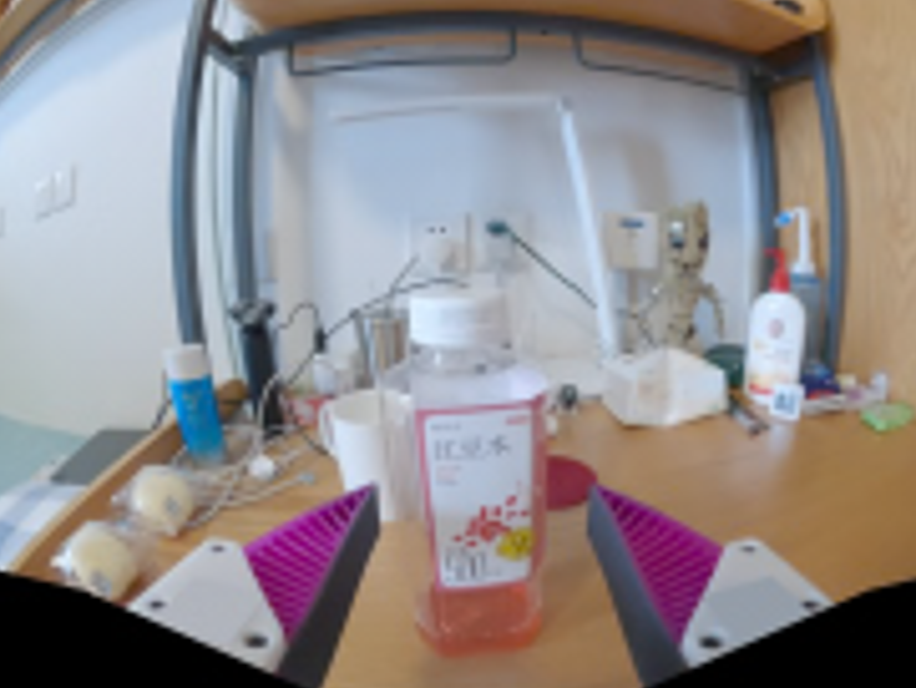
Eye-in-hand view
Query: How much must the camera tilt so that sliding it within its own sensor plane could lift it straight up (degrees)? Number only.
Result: 15
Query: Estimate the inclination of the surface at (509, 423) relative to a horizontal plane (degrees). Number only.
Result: 89
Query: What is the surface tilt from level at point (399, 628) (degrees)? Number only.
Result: 0
